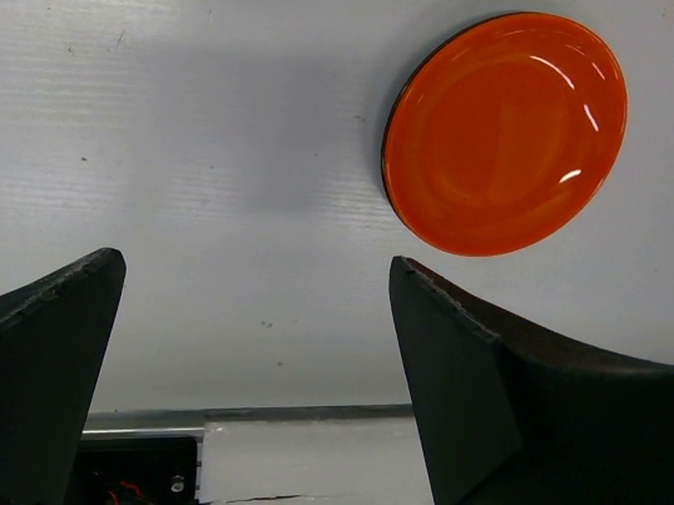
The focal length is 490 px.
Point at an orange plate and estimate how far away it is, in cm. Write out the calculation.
Pixel: (505, 128)
Edge pixels: (410, 229), (600, 39)
Size in the image = sqrt((600 - 410)^2 + (229 - 39)^2) = 269 px
Physical size: about 15.1 cm
Distance from the camera = focal length * physical size / size in the image = 490 * 15.1 / 269 = 27.5 cm
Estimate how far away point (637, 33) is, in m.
0.296
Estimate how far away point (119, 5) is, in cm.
25.4
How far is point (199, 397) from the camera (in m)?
0.377
